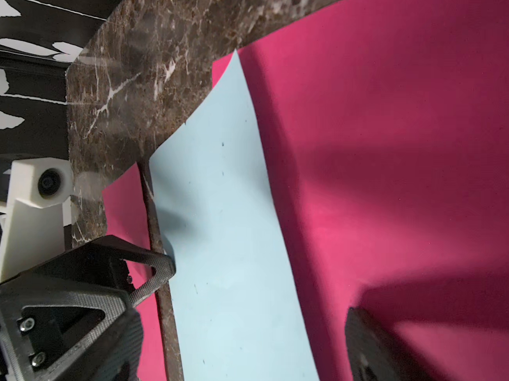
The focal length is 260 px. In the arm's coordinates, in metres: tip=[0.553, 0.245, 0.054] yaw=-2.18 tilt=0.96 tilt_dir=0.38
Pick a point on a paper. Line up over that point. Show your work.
Paper: at (245, 350)
Spot straight below the gripper: (296, 292)
Error right in the image: about -0.037 m
Error up in the image: about -0.043 m
Image right, in the arm's axes = (cos(yaw), sin(yaw)) = (cos(-2.18), sin(-2.18)) = (-0.572, -0.820)
Image up, in the arm's axes = (-sin(yaw), cos(yaw)) = (0.820, -0.572)
Move = error right * image right + error up * image up = -0.037 * (-0.572, -0.820) + (-0.043) * (0.820, -0.572) = (-0.014, 0.055) m
New position = tip + move = (0.553, 0.245) + (-0.014, 0.055) = (0.539, 0.300) m
Distance to move = sqrt((-0.014)^2 + 0.055^2) = 0.057 m
Lined up before the move (within 0.02 m)? 0.057 >= 0.02, so no
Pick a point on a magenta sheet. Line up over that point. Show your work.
Magenta sheet: at (435, 97)
Spot straight below the gripper: (296, 292)
Error right in the image: about 0.051 m
Error up in the image: about 0.071 m
Image right, in the arm's axes = (cos(yaw), sin(yaw)) = (cos(-2.18), sin(-2.18)) = (-0.572, -0.820)
Image up, in the arm's axes = (-sin(yaw), cos(yaw)) = (0.820, -0.572)
Move = error right * image right + error up * image up = 0.051 * (-0.572, -0.820) + 0.071 * (0.820, -0.572) = (0.029, -0.082) m
New position = tip + move = (0.553, 0.245) + (0.029, -0.082) = (0.582, 0.163) m
Distance to move = sqrt(0.029^2 + (-0.082)^2) = 0.087 m
Lined up before the move (within 0.02 m)? 0.087 >= 0.02, so no
